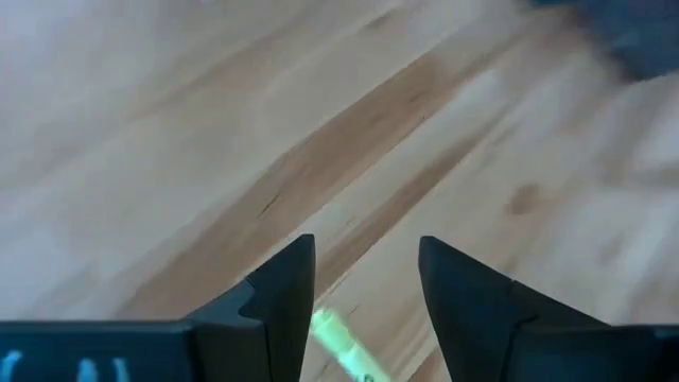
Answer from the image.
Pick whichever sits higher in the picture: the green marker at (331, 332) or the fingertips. the fingertips
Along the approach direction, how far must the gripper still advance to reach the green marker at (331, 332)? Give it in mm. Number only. 84
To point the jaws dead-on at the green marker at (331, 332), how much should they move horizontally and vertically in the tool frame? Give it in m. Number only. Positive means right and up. (-0.017, -0.107)
